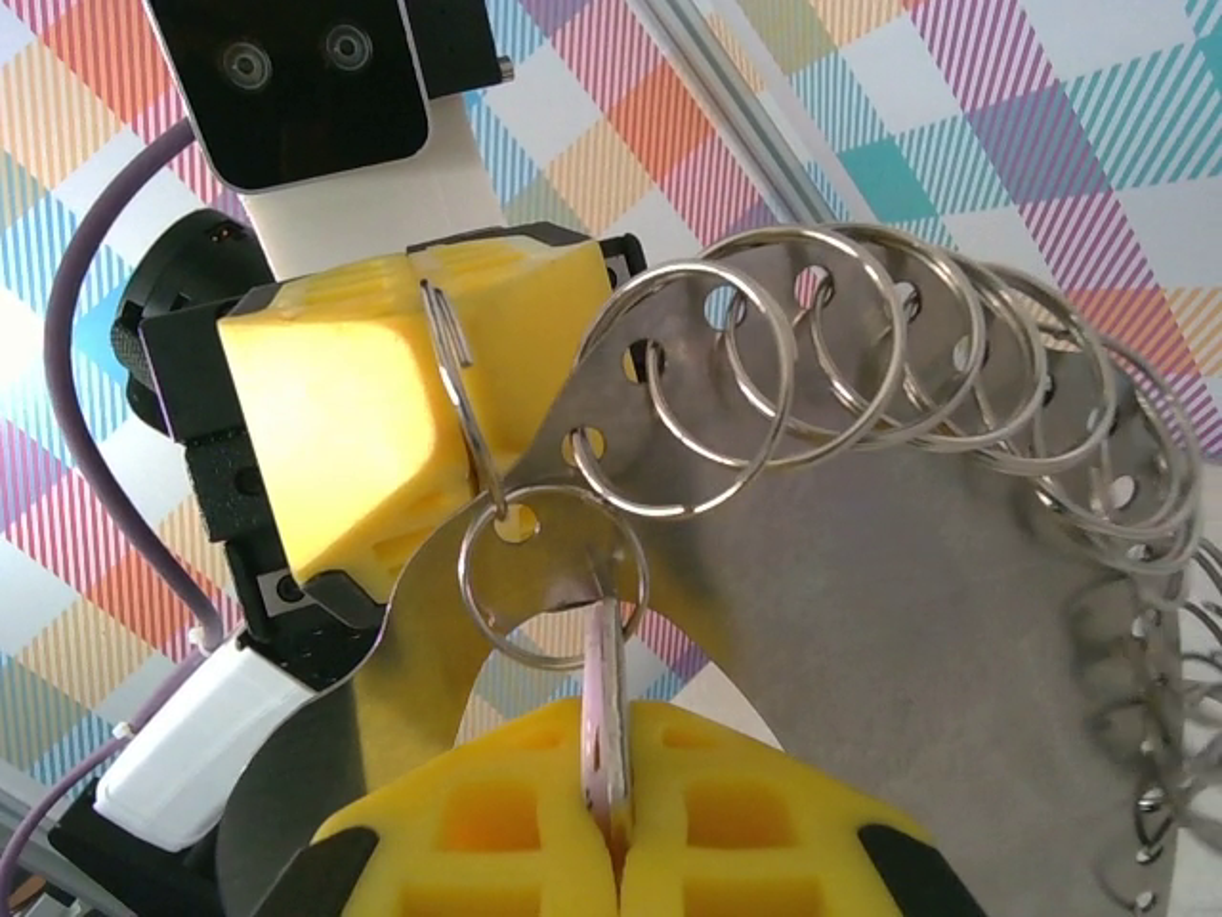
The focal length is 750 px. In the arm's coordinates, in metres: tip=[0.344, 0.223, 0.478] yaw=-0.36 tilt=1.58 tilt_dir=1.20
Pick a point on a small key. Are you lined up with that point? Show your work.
Small key: pixel (608, 698)
Spot straight below the gripper: (614, 744)
Error right in the picture ≈ 0.009 m
Error up in the picture ≈ -0.010 m (measured in the arm's xy plane; from this camera angle, the point appears above the landing spot)
Picture right, in the arm's axes = (cos(yaw), sin(yaw)) = (cos(-0.36), sin(-0.36)) = (0.936, -0.352)
Picture up, in the arm's axes = (-sin(yaw), cos(yaw)) = (0.352, 0.936)
Move = error right * picture right + error up * picture up = 0.009 * (0.936, -0.352) + (-0.010) * (0.352, 0.936) = (0.005, -0.013) m
Goal = tip + move = (0.344, 0.223) + (0.005, -0.013) = (0.349, 0.210) m
Distance to move = sqrt(0.005^2 + (-0.013)^2) = 0.014 m
Lined up (within 0.02 m)? 0.014 < 0.02, so yes
